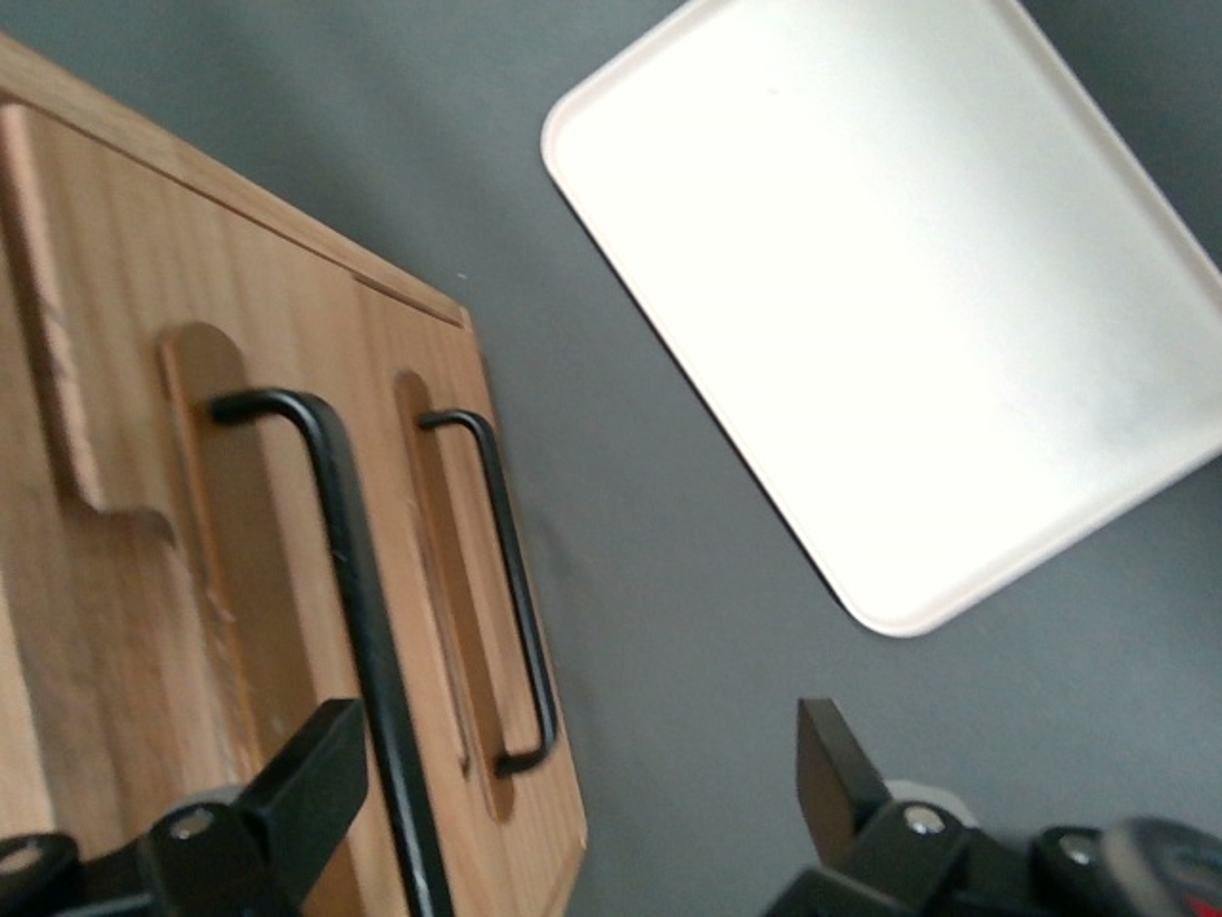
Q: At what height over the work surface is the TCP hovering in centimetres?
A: About 29.6 cm.
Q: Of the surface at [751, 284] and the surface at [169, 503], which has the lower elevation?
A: The surface at [751, 284].
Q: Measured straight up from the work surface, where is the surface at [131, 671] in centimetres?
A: About 30.6 cm.
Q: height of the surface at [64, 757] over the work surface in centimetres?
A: About 32.5 cm.
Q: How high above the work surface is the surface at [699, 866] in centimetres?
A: About 0.0 cm.
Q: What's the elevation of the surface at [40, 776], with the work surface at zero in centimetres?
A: About 33.0 cm.
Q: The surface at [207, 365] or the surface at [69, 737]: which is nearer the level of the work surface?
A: The surface at [207, 365].
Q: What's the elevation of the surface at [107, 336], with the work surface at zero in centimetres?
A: About 29.5 cm.
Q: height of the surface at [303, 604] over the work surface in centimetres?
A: About 24.7 cm.
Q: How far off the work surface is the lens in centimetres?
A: About 44.6 cm.
